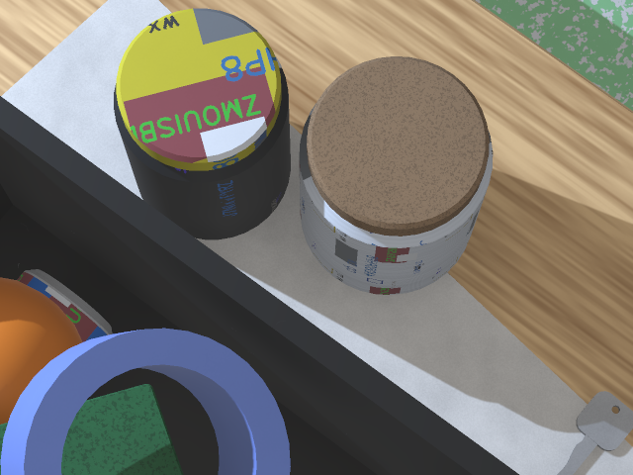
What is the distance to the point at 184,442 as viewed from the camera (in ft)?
2.594

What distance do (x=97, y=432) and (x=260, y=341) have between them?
76 millimetres

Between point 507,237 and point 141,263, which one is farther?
point 507,237

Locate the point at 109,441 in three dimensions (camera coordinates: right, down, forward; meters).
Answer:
(-0.085, 0.084, 0.673)

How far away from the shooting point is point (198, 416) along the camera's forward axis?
79.4 centimetres

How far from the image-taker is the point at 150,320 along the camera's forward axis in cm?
80.7

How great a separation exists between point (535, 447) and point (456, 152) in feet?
0.543

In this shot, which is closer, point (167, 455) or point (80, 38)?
point (167, 455)

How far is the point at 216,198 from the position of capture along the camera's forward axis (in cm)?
74.9

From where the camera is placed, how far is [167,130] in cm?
70.9

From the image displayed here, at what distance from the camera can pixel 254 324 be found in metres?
0.654

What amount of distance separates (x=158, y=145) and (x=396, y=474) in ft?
0.604

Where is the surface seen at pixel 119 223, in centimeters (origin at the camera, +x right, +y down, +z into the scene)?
(-7.9, -0.6, 66.2)

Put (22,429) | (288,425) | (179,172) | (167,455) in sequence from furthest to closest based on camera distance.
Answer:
(288,425) > (179,172) > (167,455) > (22,429)

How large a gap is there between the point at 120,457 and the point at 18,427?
59 millimetres

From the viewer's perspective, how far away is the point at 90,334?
761mm

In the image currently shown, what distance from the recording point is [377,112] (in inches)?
28.31

